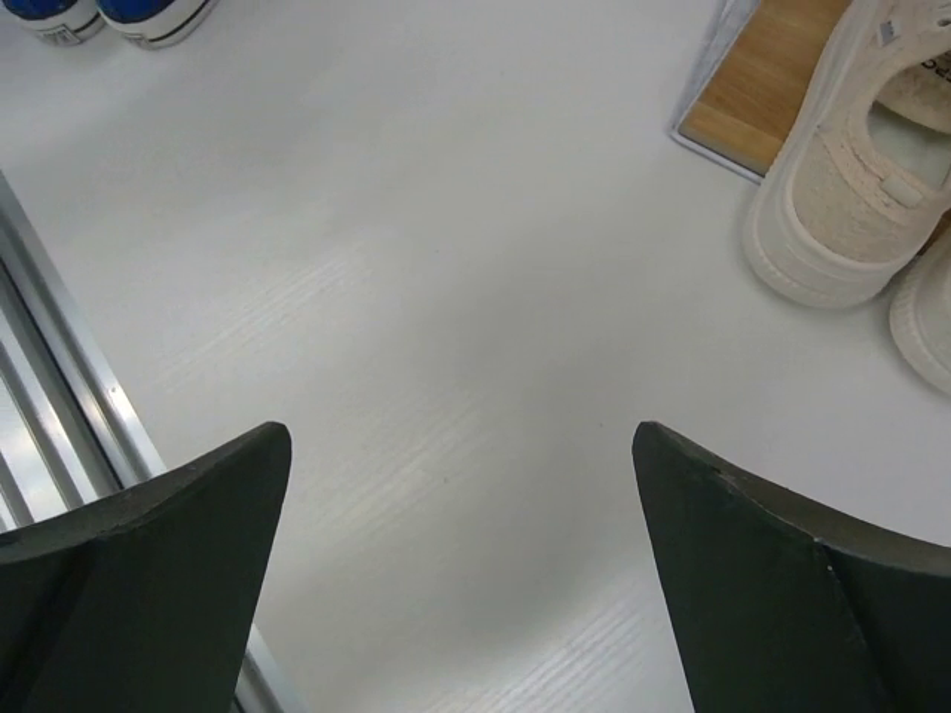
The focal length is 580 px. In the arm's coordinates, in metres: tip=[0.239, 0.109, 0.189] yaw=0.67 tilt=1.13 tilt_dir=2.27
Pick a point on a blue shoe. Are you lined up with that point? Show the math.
Blue shoe: at (150, 23)
Going straight down, the gripper lands at: (484, 481)
Gap right in the picture ≈ -0.224 m
Gap up in the picture ≈ 0.304 m
Picture right, in the arm's axes = (cos(yaw), sin(yaw)) = (cos(0.67), sin(0.67)) = (0.784, 0.621)
Picture up, in the arm's axes = (-sin(yaw), cos(yaw)) = (-0.621, 0.784)
Move = gap right · picture right + gap up · picture up = -0.224 · (0.784, 0.621) + 0.304 · (-0.621, 0.784) = (-0.364, 0.099) m
Target = tip + move = (0.239, 0.109) + (-0.364, 0.099) = (-0.125, 0.208) m
Length of the move = √((-0.364)² + 0.099²) = 0.377 m
Lined up (within 0.02 m)? 0.377 ≥ 0.02, so no
